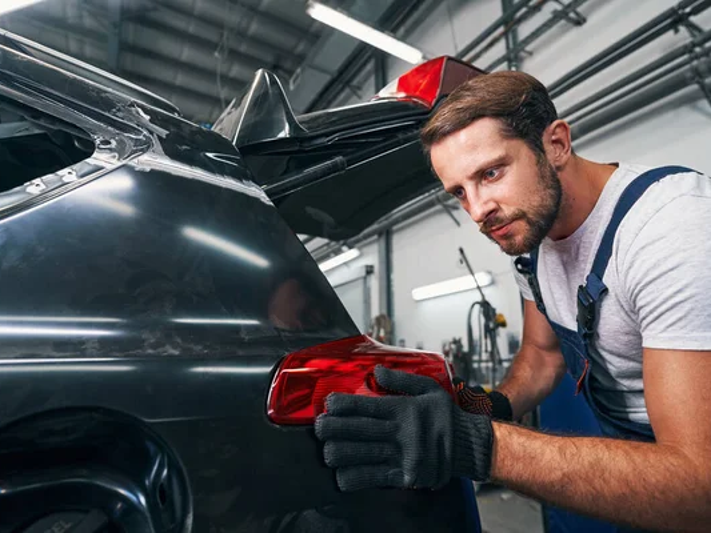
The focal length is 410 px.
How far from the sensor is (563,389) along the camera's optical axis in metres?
2.09

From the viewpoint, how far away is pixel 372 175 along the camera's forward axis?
4.36 feet

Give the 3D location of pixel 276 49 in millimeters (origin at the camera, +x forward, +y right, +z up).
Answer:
(6531, -1237, 3404)

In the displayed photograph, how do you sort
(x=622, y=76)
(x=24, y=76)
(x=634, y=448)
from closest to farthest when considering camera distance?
(x=24, y=76)
(x=634, y=448)
(x=622, y=76)

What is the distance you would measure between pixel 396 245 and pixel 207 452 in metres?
6.03

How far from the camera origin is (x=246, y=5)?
5638mm

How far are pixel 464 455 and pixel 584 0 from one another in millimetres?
4151

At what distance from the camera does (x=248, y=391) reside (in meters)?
0.55

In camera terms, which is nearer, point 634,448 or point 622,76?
point 634,448

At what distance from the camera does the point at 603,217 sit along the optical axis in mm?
1070

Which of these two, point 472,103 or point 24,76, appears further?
point 472,103

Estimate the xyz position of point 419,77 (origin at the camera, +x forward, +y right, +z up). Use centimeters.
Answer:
(117, 18, 53)

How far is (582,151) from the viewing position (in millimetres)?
3721

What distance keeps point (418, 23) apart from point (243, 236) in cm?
627

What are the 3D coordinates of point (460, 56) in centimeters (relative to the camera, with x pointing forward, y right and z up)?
(484, 123, 246)

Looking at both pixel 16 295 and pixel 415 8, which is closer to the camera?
pixel 16 295

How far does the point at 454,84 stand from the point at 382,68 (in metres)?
6.06

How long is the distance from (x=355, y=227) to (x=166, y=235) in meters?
1.12

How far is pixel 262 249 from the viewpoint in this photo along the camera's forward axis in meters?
0.67

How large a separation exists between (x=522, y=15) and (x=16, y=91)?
4648 mm

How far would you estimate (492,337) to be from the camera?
399 centimetres

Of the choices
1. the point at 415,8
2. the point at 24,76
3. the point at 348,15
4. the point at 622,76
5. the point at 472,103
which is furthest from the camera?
the point at 415,8

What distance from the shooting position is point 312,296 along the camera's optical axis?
27.0 inches
